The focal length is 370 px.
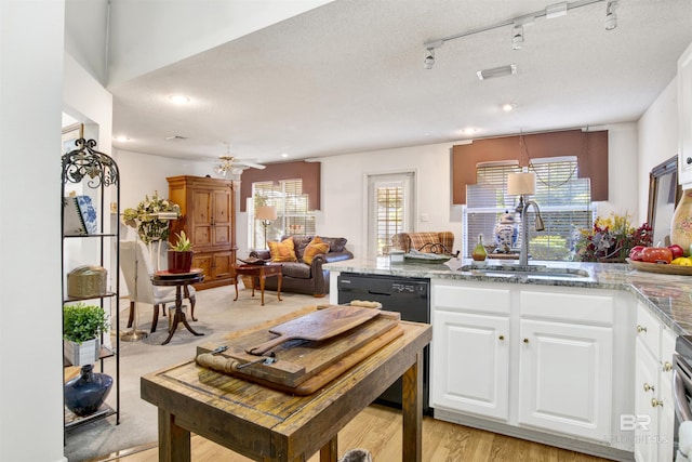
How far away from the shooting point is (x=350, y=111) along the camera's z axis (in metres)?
4.14

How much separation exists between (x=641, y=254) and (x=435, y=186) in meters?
3.78

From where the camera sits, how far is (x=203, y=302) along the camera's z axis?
5.61 metres

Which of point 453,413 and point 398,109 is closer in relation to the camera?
point 453,413

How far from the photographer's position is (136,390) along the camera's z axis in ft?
8.86

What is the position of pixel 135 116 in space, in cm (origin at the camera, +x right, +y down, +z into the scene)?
(-239, -130, 423)

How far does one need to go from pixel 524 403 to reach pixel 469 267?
85 centimetres

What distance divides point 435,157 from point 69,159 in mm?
4857

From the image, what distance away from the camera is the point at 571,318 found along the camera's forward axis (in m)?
1.90

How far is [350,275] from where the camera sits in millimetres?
2504

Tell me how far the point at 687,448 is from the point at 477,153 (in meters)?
5.05

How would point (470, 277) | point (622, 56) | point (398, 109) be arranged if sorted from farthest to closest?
point (398, 109) → point (622, 56) → point (470, 277)

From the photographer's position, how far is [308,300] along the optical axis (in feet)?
19.1

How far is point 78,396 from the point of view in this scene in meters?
2.13

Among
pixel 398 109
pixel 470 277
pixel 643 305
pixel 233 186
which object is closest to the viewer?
pixel 643 305

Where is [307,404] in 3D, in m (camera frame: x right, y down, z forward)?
(-0.07, 0.34, 0.72)

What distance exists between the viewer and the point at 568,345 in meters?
1.91

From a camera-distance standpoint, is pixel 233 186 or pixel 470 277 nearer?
pixel 470 277

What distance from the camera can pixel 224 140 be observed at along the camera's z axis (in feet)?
18.1

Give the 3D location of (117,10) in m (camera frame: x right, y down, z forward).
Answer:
(-1.96, -1.89, 3.19)

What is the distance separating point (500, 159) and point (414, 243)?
1691mm

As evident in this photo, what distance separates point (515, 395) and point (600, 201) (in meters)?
3.78

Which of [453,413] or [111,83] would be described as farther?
[111,83]
